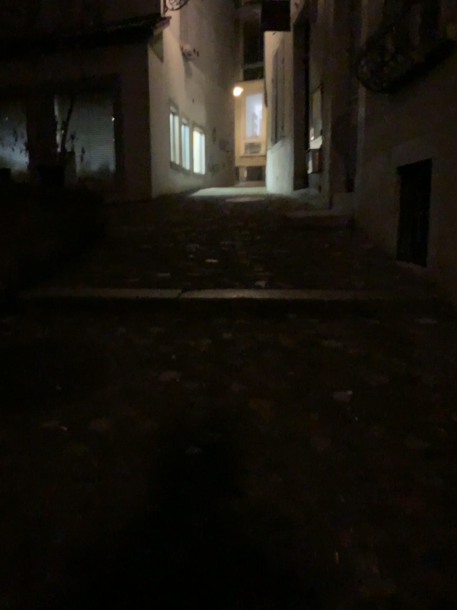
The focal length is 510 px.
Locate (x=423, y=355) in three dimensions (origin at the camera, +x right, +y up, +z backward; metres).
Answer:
(1.00, -0.29, -2.62)

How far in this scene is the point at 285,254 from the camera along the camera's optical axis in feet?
14.1

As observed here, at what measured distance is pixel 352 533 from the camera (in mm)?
1576

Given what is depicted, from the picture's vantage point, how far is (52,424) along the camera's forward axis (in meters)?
2.08

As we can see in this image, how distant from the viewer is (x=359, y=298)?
326 cm

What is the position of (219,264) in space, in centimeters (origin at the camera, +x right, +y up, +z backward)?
(-7, 26, -401)

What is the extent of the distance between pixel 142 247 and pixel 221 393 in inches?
98.0

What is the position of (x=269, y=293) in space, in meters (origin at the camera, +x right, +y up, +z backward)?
(0.27, 0.03, -3.38)

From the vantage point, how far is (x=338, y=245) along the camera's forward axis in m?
4.59

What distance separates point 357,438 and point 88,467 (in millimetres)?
1027

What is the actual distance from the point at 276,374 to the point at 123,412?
0.75 m

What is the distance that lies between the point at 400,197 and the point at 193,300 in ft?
6.61

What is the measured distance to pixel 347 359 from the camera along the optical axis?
8.50ft

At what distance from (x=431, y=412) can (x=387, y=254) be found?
2338mm

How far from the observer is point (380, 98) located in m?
4.41

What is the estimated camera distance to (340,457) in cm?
191

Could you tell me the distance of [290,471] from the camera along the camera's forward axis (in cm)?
185
